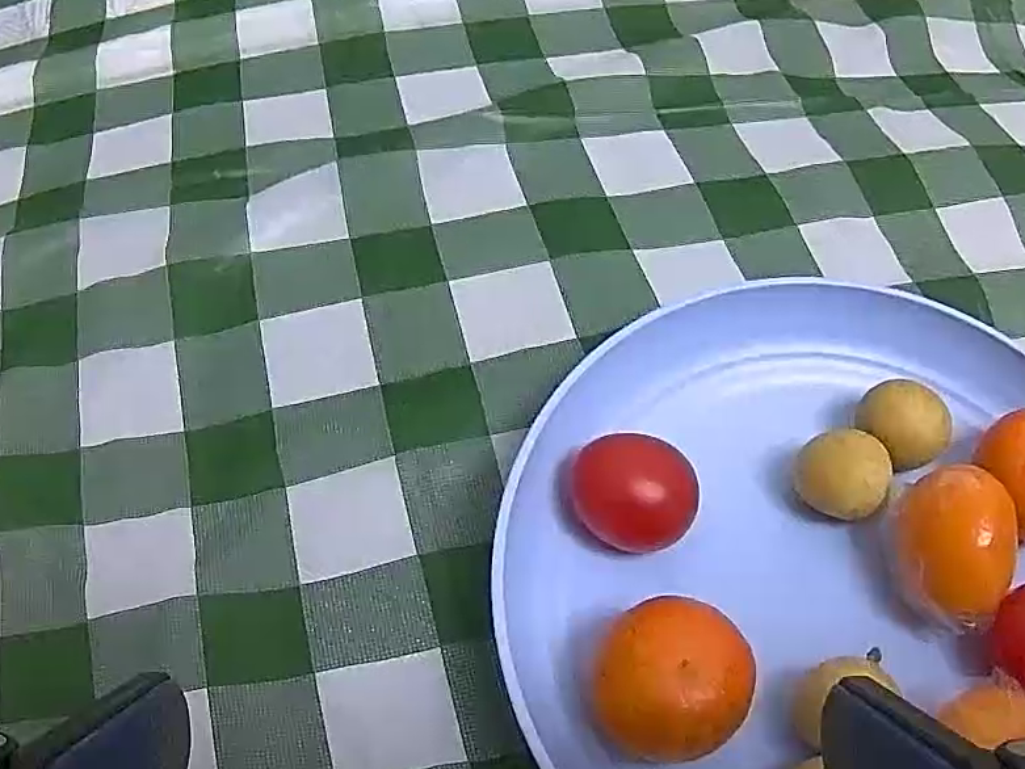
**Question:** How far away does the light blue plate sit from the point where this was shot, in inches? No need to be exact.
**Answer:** 11

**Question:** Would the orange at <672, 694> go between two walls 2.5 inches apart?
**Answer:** yes

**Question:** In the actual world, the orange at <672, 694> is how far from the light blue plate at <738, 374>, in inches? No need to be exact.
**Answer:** 4

